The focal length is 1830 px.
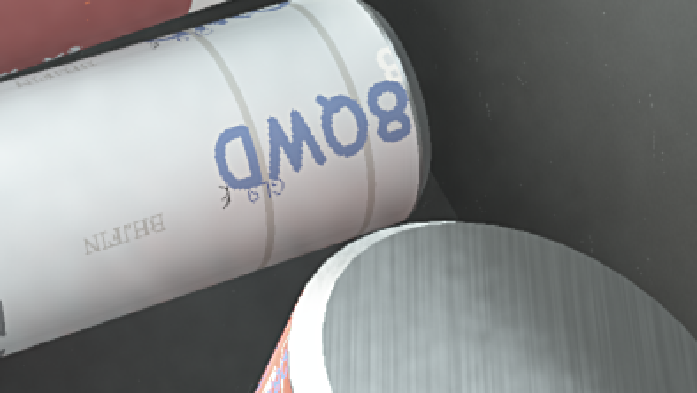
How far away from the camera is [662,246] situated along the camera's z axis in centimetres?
37.6

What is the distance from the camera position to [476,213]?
0.461 meters

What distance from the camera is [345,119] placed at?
37.3 cm

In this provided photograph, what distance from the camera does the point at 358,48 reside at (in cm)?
37.8

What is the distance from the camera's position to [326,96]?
1.222 ft

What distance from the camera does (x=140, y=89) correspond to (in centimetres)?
36.4

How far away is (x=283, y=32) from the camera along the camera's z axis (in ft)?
1.242

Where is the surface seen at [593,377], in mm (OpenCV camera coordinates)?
(41, 31, 310)

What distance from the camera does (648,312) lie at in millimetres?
327

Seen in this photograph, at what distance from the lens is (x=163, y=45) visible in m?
0.377
